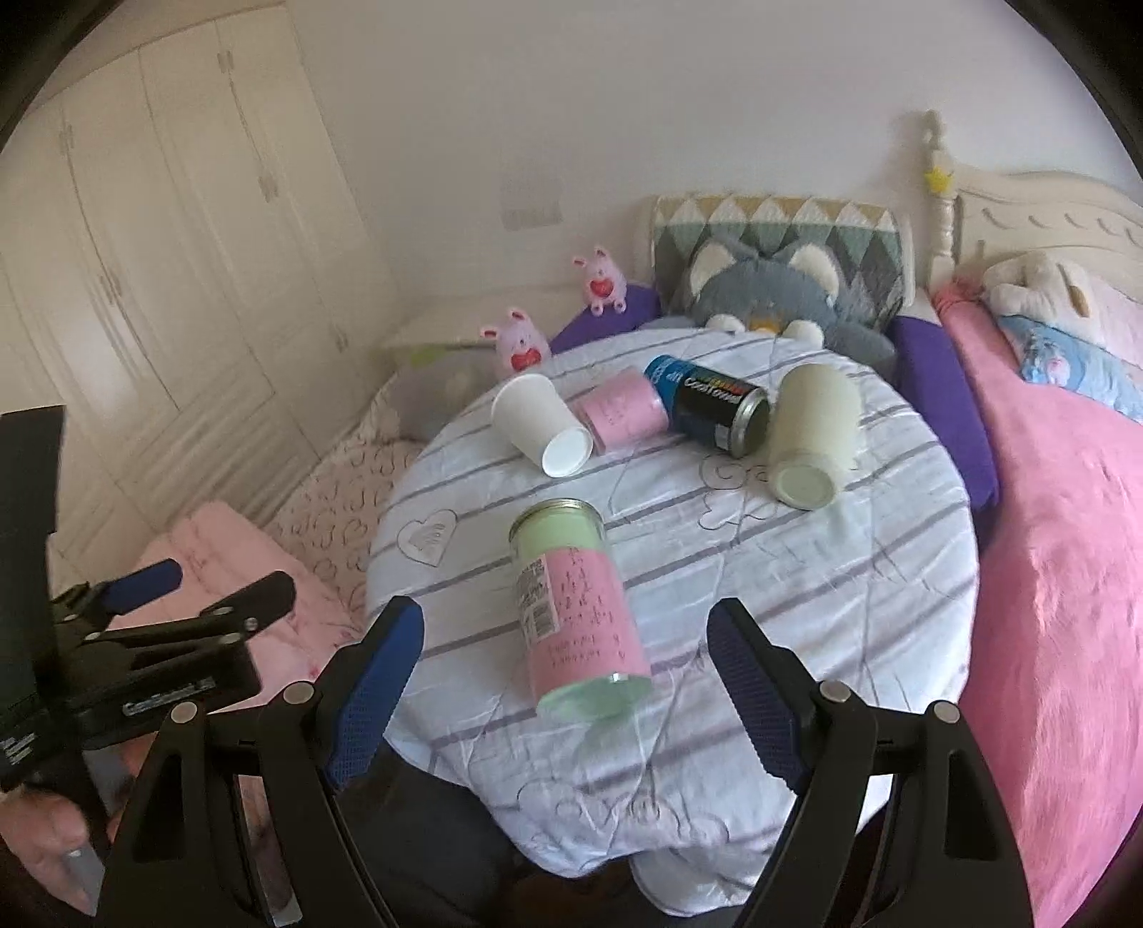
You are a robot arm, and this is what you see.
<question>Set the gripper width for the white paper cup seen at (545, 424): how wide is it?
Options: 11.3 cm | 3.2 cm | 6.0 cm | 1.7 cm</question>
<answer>6.0 cm</answer>
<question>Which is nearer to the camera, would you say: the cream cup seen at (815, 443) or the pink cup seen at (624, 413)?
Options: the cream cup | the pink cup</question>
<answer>the cream cup</answer>
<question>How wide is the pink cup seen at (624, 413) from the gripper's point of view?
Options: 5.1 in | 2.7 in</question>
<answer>2.7 in</answer>
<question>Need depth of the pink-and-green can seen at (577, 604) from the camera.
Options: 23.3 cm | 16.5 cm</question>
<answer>23.3 cm</answer>
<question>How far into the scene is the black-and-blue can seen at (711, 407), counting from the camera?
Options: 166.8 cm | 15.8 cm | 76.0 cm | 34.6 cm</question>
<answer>34.6 cm</answer>
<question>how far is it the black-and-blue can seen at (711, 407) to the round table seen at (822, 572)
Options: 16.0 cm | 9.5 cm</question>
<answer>16.0 cm</answer>
